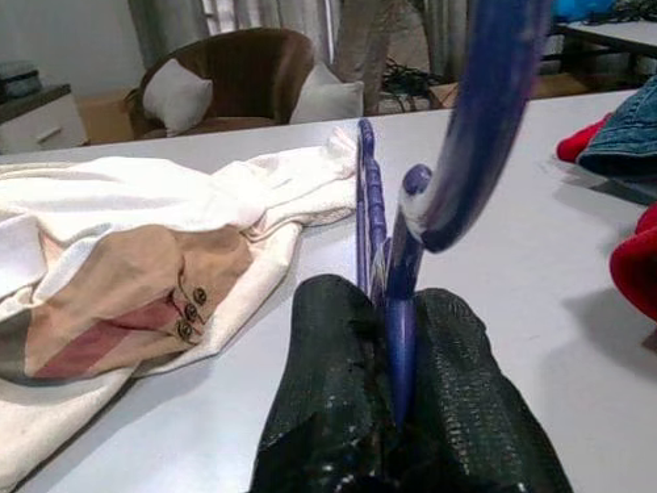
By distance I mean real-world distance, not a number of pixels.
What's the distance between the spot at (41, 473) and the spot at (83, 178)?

Best guess: 198 millimetres.

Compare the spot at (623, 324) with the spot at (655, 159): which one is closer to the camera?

The spot at (623, 324).

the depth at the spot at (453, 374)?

Depth: 66 millimetres.

